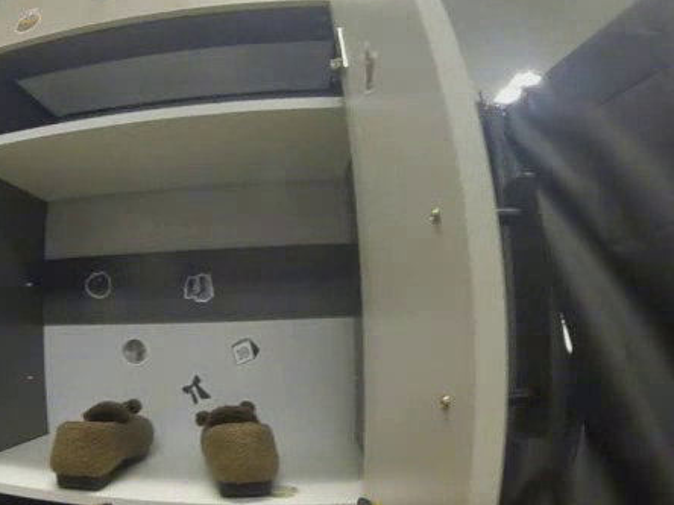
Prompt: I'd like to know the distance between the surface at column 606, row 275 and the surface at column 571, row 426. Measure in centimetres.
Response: 45.0

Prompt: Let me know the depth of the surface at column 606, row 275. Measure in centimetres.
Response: 106.1

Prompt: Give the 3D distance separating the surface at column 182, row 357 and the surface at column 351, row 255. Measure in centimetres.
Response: 31.2

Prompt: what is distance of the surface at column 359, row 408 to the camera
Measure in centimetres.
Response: 70.5

